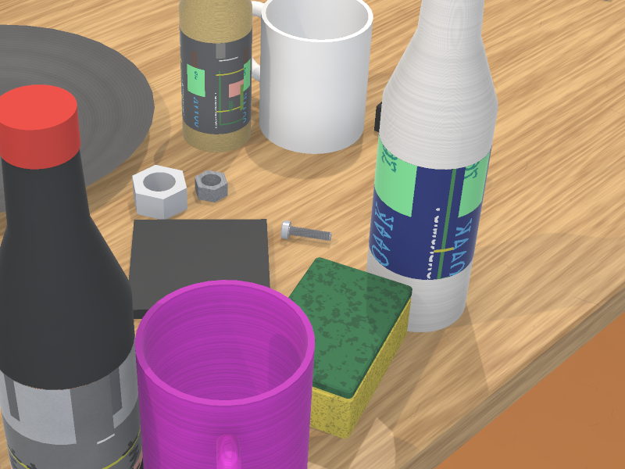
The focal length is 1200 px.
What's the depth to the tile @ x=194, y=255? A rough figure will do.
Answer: ~72 cm
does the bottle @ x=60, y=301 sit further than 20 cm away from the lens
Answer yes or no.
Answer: yes
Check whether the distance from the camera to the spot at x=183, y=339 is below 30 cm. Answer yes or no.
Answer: no
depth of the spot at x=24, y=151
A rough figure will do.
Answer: ~43 cm
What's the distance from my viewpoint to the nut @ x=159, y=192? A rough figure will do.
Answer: ~75 cm
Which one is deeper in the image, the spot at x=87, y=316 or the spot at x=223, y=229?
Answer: the spot at x=223, y=229
